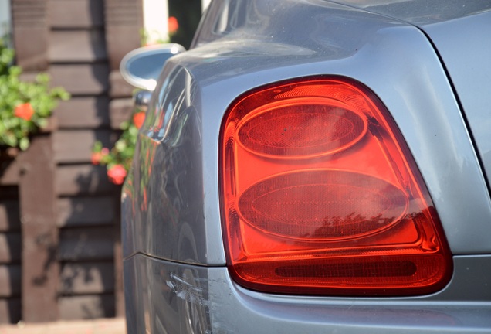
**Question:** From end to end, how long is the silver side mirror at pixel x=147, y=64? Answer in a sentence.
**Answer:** The real-world length of the silver side mirror at pixel x=147, y=64 comes to approximately 0.23m.

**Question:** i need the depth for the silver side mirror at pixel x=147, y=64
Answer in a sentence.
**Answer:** Looking through the camera, the silver side mirror at pixel x=147, y=64 is about 3.92m away.

